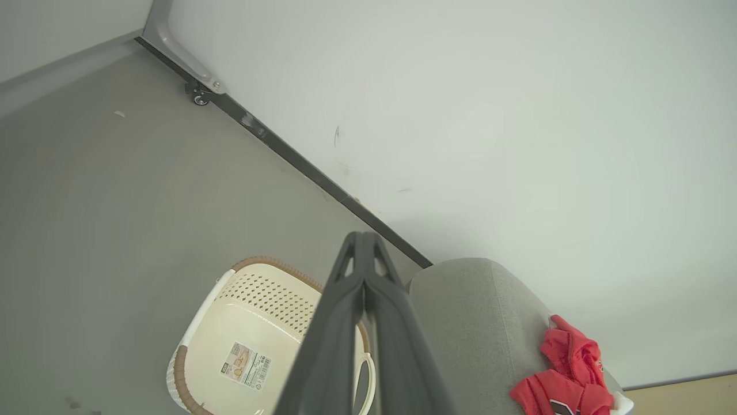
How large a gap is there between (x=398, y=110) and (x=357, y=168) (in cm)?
21.7

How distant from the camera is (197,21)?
638mm

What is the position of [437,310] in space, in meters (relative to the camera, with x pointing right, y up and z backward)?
(0.170, -0.224, -0.690)

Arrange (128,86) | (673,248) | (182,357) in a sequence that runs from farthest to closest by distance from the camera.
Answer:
(673,248), (128,86), (182,357)

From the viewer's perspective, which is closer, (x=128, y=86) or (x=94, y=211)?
(x=94, y=211)

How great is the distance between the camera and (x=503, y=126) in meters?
0.713

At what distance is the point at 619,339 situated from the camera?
1.254 m

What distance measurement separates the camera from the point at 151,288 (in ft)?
1.553

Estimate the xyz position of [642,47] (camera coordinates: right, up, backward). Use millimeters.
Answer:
(582, 368, -552)

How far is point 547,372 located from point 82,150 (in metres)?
0.945

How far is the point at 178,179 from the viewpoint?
60.0 cm

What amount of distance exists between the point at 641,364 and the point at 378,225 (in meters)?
1.616

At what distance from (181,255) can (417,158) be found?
2.060 ft

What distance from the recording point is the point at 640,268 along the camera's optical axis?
3.128ft

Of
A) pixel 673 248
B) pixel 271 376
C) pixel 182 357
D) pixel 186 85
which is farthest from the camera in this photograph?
pixel 673 248

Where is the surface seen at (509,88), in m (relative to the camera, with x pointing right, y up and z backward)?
(0.336, 0.315, -0.653)

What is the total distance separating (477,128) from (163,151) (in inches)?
29.71

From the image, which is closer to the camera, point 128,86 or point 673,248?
point 128,86

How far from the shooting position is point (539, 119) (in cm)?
68.7

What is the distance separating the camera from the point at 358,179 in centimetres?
89.2

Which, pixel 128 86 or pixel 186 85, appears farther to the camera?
pixel 186 85

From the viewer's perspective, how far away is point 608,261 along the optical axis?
0.956 metres
